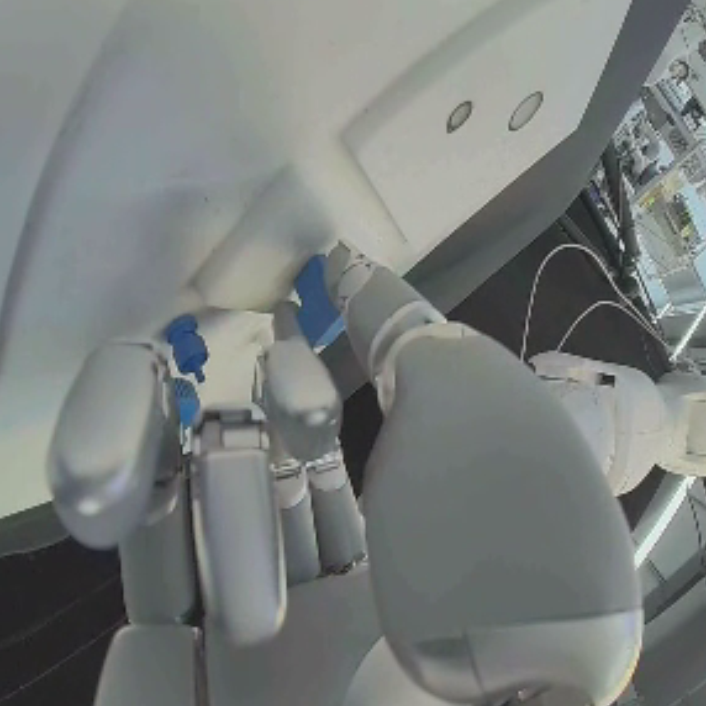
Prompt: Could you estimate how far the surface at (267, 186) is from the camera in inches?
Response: 3.9 inches.

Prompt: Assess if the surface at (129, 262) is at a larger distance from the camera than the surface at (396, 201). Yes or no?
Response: No.

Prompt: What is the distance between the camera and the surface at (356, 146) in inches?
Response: 4.0 inches.

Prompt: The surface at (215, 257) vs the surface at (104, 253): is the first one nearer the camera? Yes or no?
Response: No.

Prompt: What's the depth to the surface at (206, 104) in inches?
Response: 2.6 inches.

